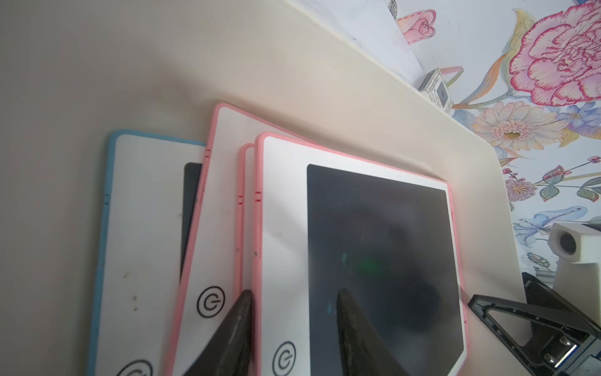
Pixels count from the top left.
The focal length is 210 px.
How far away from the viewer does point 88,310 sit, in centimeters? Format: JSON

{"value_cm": 8.0}

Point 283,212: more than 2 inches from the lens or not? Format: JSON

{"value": true}

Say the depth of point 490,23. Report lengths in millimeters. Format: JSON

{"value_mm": 307}

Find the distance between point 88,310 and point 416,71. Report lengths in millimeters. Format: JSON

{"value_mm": 425}

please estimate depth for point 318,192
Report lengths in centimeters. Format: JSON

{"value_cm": 11.8}

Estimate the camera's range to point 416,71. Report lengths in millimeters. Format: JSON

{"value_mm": 333}

